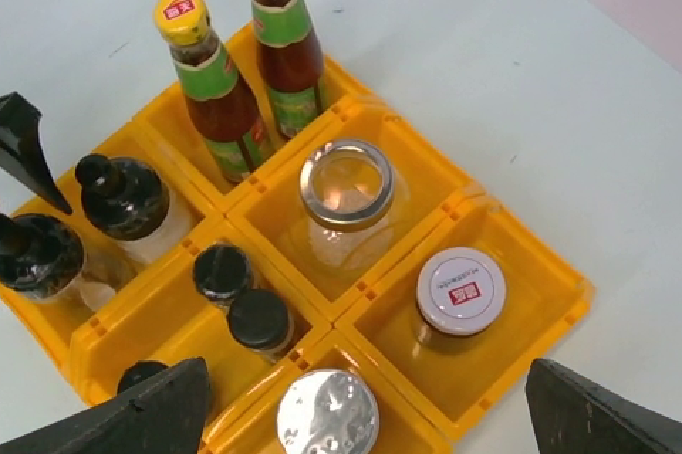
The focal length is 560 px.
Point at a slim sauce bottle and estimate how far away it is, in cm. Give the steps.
Location: (225, 112)
Edges: (185, 97), (237, 69)
Size in the image = √((237 − 185)² + (97 − 69)²) = 59 px
Real size ≈ 4.1 cm
Depth = focal length × real size / size in the image = 560 × 4.1 / 59 = 38.9 cm
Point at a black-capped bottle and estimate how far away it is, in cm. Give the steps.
Location: (130, 205)
Edges: (83, 157), (172, 247)
Size in the image = √((172 − 83)² + (247 − 157)²) = 127 px
Real size ≈ 8.6 cm
Depth = focal length × real size / size in the image = 560 × 8.6 / 127 = 37.9 cm
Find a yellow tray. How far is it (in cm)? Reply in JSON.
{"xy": [436, 385], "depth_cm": 45.7}
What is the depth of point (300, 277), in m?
0.41
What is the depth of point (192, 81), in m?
0.38
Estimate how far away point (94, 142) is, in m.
0.53
